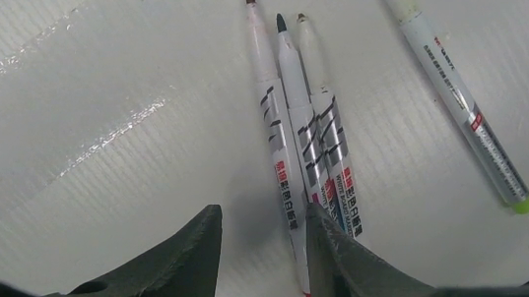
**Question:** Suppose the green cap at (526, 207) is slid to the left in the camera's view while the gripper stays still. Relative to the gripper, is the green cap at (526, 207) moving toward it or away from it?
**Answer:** toward it

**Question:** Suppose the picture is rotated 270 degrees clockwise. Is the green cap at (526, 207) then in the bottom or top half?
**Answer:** top

